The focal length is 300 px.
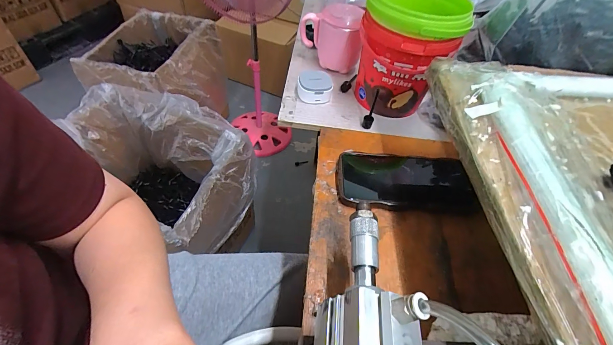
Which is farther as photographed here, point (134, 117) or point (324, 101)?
point (134, 117)

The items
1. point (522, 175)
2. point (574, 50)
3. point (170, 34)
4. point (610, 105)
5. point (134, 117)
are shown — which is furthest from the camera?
point (170, 34)

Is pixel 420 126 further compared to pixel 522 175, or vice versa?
pixel 420 126

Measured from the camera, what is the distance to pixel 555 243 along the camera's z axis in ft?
0.54

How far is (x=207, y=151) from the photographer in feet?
2.60

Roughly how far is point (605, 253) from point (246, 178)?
663mm

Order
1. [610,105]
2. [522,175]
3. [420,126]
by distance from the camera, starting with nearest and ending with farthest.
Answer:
[522,175], [610,105], [420,126]

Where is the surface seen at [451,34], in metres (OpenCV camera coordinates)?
(0.174, -0.165, 0.353)

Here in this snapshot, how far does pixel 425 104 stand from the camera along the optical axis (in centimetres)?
45.8

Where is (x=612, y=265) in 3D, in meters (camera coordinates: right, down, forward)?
(0.152, 0.047, 0.147)

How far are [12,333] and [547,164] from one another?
1.182 feet

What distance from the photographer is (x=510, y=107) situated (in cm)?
23.7

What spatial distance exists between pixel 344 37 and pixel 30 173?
43.3 centimetres

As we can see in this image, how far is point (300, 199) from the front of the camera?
117.9cm

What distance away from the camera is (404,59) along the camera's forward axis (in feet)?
1.25

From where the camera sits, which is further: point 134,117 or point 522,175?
point 134,117

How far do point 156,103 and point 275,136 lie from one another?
65.3 cm

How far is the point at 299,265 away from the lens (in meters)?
0.46

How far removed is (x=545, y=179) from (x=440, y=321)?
112mm

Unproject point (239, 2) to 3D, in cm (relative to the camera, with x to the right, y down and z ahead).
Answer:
(-20.4, -52.1, 90.3)

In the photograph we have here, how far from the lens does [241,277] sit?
1.418 feet

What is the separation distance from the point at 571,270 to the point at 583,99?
0.20 m

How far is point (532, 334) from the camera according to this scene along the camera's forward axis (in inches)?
8.44
